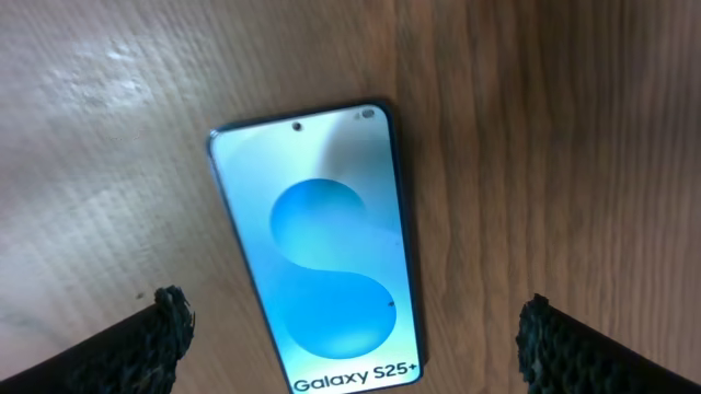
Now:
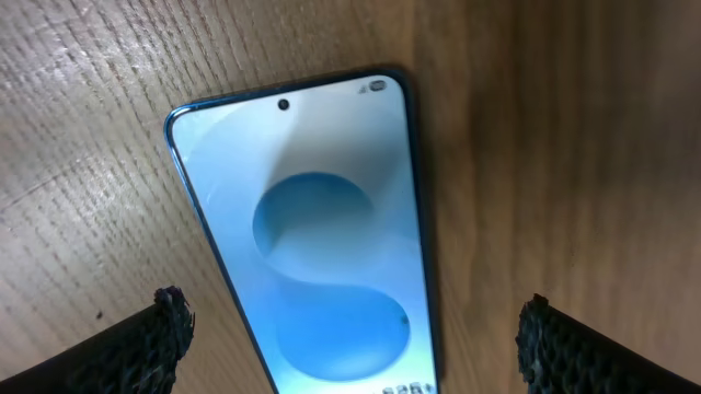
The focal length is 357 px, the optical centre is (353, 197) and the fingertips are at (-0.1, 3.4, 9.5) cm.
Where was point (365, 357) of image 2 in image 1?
[358, 337]
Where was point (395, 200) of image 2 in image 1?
[382, 201]
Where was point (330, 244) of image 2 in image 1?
[330, 237]
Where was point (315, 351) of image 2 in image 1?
[317, 331]
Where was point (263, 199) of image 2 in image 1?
[279, 199]
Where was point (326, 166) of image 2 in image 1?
[329, 174]
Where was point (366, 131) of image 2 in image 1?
[359, 148]
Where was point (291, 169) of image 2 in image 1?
[302, 176]
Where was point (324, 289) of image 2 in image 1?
[325, 275]
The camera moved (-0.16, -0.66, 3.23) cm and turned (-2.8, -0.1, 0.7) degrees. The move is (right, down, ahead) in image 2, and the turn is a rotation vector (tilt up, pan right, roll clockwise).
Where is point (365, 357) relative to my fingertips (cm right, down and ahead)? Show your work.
In image 1: (358, 337)
Lens distortion: small
Without the rotation = (358, 337) rotated by (2.8, 0.1, -0.7) degrees = (360, 317)
Parallax in y = 317 - 357 = -40 px
Pixels from centre = 317 - 197 = 120 px
Depth = (focal length * move down - pixels from centre * move ahead) / parallax = (357 * (-0.66) - 120 * 3.23) / (-40) = (-235.62 - 387.6) / (-40) = -623.22 / (-40) = 15.6 cm
Right of the camera = (x - centre x) * depth / focal length = (365 - 353) * 15.6 / 357 = 0.5 cm
Down from the camera = (y - centre y) * depth / focal length = (357 - 197) * 15.6 / 357 = 7.0 cm
Offset = (right, down, depth) - fingertips = (0.5, 7.0, 15.6) - (-0.1, 3.4, 9.5) = (0.6, 3.6, 6.1) cm
Would the fingertips close on that exact spot? no
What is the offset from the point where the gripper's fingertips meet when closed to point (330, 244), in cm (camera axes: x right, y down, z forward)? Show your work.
In image 1: (330, 237)
Lens distortion: small
Without the rotation = (330, 237) rotated by (2.8, 0.1, -0.7) degrees = (331, 220)
Parallax in y = 220 - 244 = -24 px
Pixels from centre = 220 - 197 = 23 px
Depth = (focal length * move down - pixels from centre * move ahead) / parallax = (357 * (-0.66) - 23 * 3.23) / (-24) = (-235.62 - 74.29) / (-24) = -309.91 / (-24) = 12.9 cm
Right of the camera = (x - centre x) * depth / focal length = (330 - 353) * 12.9 / 357 = -0.8 cm
Down from the camera = (y - centre y) * depth / focal length = (244 - 197) * 12.9 / 357 = 1.7 cm
Offset = (right, down, depth) - fingertips = (-0.8, 1.7, 12.9) - (-0.1, 3.4, 9.5) = (-0.7, -1.7, 3.4) cm
Would the fingertips close on that exact spot? no
